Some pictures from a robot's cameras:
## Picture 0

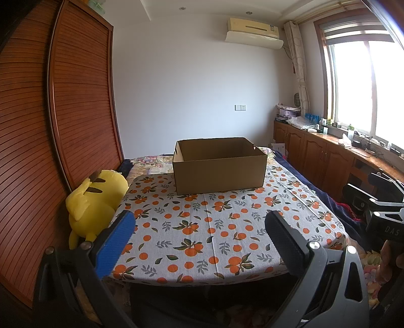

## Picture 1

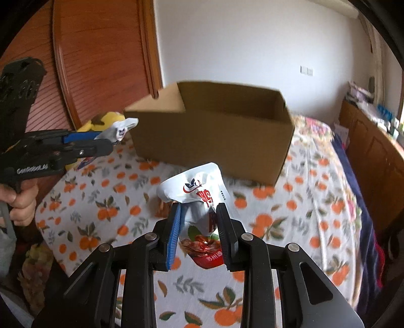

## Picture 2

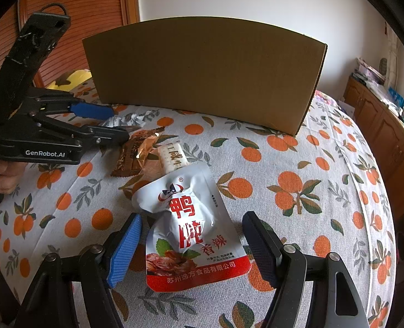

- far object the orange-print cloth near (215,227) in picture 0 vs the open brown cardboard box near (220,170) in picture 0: the open brown cardboard box
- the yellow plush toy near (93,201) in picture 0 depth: 54.8 cm
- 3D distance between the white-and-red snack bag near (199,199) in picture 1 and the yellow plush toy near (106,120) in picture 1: 68.9 cm
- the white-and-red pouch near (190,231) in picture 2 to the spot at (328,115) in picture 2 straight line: 31.5 cm
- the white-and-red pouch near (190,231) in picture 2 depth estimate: 10.2 cm
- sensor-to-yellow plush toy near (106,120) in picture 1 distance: 60.6 cm
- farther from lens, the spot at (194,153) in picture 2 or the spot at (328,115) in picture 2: the spot at (328,115) in picture 2
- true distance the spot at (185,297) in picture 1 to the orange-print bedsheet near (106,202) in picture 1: 21.4 cm
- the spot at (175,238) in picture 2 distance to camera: 9.7 cm
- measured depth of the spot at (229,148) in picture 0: 68.9 cm
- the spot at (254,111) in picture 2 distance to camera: 18.5 cm
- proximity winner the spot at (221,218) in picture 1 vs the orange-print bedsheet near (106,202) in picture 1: the spot at (221,218) in picture 1
